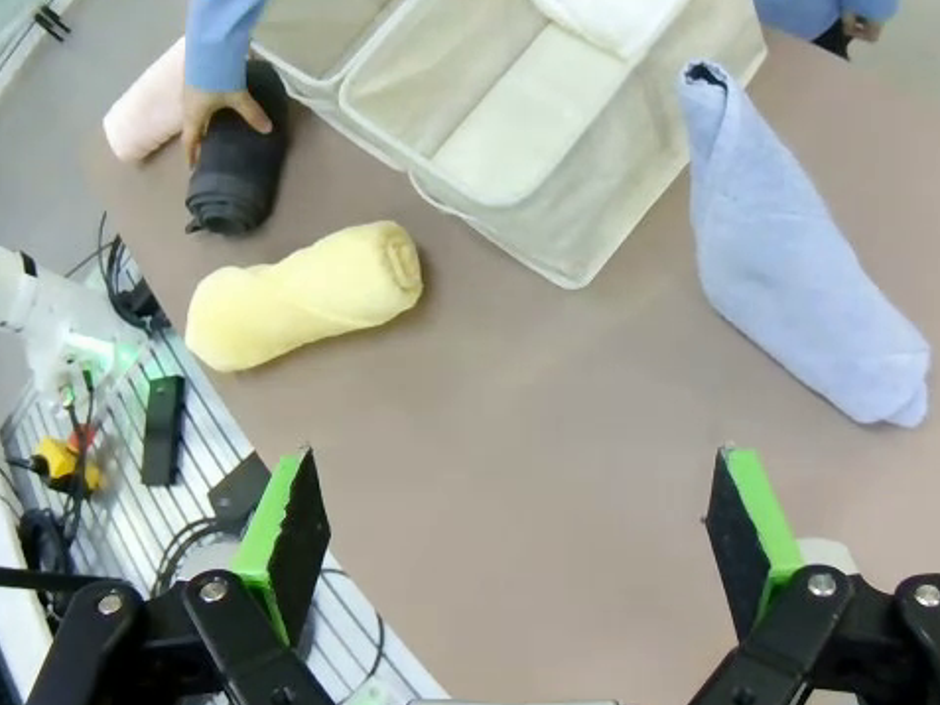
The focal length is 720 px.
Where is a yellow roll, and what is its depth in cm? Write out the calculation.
Location: (302, 294)
Opposite edges: (287, 254), (316, 340)
Apparent span = √((316 - 287)² + (340 - 254)²) = 91 px
Real span ≈ 8.0 cm
Distance from the camera = focal length · real span / apparent span = 720 · 8.0 / 91 = 63.3 cm
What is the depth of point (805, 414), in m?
0.457
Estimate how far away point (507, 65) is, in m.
0.677
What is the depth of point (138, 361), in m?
0.946
